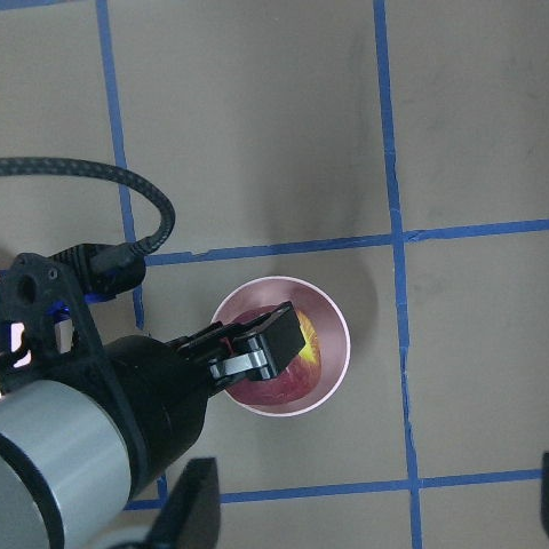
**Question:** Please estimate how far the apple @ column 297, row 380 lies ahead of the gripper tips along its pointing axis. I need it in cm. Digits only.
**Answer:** 26.8

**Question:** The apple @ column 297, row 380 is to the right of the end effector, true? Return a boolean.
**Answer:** false

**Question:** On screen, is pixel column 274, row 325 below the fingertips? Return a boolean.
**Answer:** false

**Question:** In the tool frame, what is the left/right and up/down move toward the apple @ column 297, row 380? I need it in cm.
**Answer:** left 4.7 and down 5.5

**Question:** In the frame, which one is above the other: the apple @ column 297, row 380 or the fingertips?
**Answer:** the apple @ column 297, row 380

